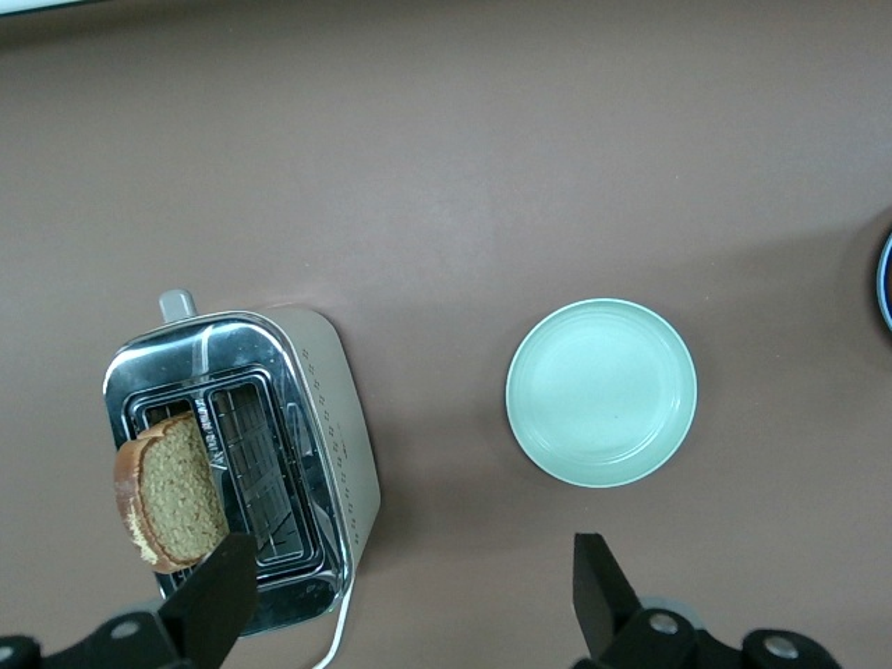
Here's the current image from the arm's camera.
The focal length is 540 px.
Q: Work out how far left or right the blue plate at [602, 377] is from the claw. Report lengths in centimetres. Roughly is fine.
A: 17 centimetres to the right
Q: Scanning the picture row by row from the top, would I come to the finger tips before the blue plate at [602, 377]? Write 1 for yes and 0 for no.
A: 0
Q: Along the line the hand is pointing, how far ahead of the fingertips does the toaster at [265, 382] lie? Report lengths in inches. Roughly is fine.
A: about 9 inches
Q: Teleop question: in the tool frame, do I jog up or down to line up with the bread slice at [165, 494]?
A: down
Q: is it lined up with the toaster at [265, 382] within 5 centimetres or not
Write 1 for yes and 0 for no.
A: 0
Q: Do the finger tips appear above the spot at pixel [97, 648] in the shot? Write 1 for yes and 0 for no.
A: 1
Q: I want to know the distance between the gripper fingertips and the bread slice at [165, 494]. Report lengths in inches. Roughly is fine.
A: about 11 inches
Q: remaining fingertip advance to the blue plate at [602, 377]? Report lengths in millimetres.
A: about 410 millimetres
